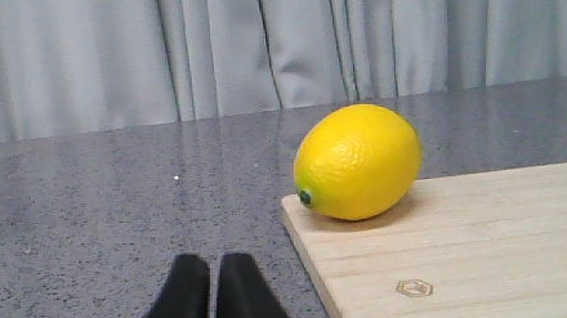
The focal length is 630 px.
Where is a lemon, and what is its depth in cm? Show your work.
Position in the image: (358, 157)
Opposite edges: (336, 216), (380, 106)
Span in pixels = √((380 − 336)² + (216 − 106)²) = 118 px
True span ≈ 7.3 cm
Distance = focal length × true span / span in pixels = 630 × 7.3 / 118 = 39.0 cm
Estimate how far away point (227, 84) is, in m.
0.741
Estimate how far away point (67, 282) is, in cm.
38.6
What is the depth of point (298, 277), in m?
0.362
